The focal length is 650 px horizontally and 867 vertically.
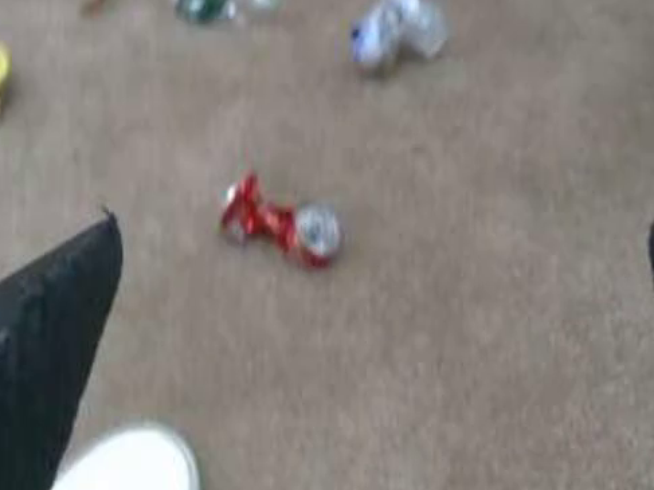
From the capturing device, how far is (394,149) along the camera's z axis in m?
0.801

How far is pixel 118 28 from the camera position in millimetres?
948

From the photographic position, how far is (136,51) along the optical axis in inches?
36.01

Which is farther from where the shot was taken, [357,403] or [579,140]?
[579,140]

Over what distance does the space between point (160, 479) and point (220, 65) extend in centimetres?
51.1

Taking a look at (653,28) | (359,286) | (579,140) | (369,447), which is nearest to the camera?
(369,447)

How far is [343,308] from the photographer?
0.648 meters

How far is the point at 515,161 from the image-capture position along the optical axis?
2.606 feet

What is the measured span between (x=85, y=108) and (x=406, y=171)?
0.412 m

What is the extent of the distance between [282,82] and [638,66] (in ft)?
1.694

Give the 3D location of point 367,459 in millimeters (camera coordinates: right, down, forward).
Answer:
(34, 136, 551)

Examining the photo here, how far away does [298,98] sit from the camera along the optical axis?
86.1 centimetres

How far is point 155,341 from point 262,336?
101mm

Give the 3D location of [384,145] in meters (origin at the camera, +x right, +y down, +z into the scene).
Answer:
(0.071, -0.093, 0.808)

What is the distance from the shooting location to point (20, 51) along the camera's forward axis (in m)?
0.905

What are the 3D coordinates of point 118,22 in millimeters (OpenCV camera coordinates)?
(-308, -248, 964)

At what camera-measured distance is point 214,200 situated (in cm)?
73.6

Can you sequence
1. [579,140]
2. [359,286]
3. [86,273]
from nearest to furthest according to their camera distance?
[86,273], [359,286], [579,140]

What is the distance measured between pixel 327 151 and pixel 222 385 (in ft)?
0.955

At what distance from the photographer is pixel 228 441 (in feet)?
1.827

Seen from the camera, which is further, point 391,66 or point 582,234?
point 391,66

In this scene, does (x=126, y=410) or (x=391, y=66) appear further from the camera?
(x=391, y=66)

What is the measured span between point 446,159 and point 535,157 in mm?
113
